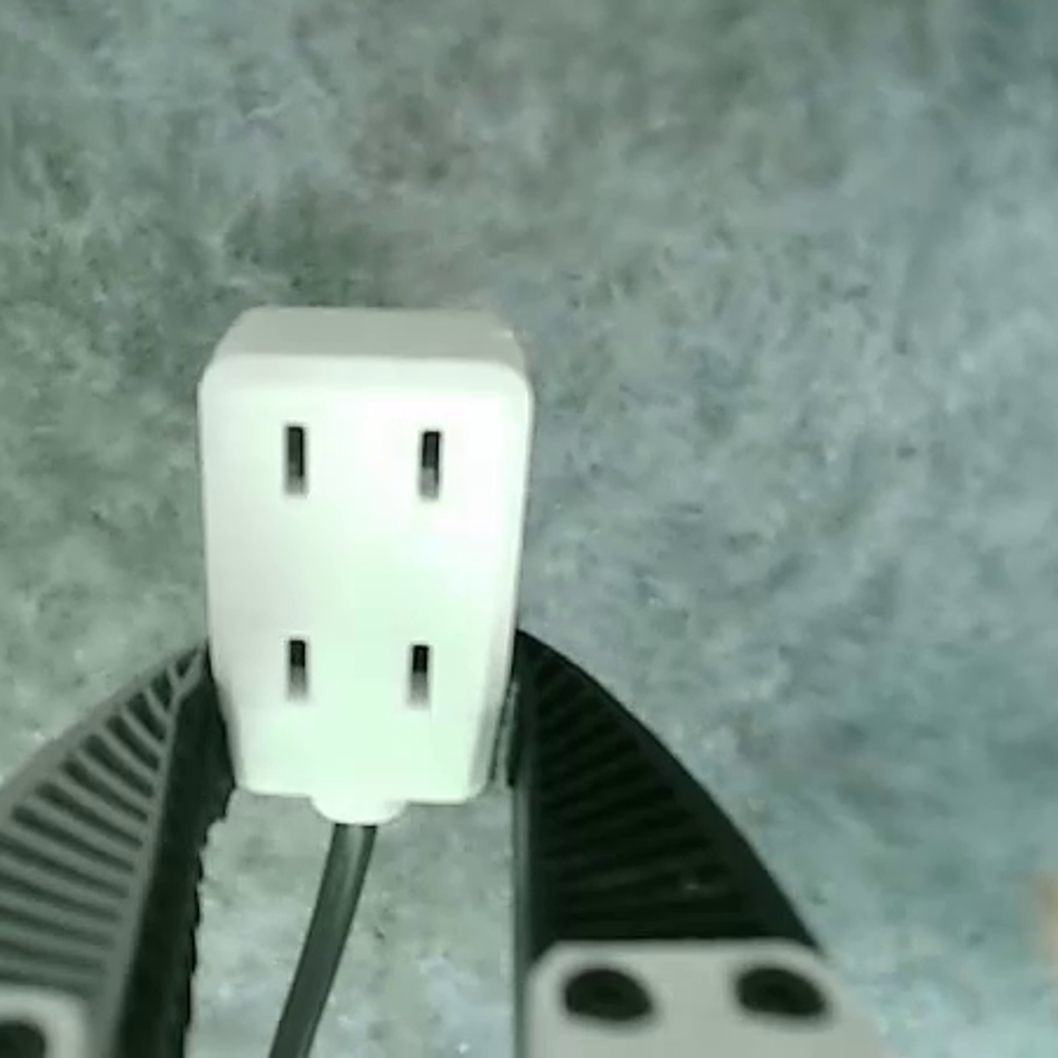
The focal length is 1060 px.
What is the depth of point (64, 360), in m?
0.15
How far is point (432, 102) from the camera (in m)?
0.13
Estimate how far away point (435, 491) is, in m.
0.10
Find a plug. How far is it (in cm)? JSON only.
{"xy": [362, 435], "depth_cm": 9.9}
